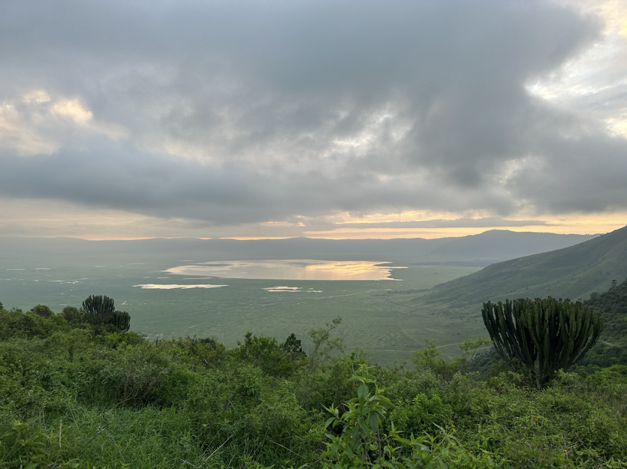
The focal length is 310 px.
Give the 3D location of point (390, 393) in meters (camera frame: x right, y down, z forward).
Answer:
(1.59, 3.27, 6.37)

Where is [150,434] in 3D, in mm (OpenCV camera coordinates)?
(-2329, 2852, 4430)

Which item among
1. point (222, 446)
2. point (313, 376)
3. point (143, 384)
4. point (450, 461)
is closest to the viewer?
point (450, 461)

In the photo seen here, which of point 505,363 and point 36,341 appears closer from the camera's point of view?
point 36,341

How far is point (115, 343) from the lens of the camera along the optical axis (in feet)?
63.9

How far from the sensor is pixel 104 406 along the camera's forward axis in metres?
5.04

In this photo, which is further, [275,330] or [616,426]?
[275,330]

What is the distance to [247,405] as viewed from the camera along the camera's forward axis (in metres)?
5.16

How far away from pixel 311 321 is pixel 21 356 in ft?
244

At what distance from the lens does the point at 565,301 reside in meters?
12.7

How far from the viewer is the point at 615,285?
2170 inches

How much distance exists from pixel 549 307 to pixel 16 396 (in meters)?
15.7

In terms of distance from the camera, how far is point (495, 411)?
5.29 m

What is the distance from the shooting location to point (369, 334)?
220 feet

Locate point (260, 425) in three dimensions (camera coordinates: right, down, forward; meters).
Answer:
(-0.76, 2.72, 4.41)

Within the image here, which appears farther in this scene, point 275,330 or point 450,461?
point 275,330

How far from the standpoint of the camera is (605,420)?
4.63m

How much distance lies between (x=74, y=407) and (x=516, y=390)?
331 inches

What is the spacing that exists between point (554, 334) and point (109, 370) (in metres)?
15.0

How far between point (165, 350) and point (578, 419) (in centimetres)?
955

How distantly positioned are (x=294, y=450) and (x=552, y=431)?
378 cm

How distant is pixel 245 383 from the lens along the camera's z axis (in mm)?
5512

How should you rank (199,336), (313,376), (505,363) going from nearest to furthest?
(313,376), (505,363), (199,336)
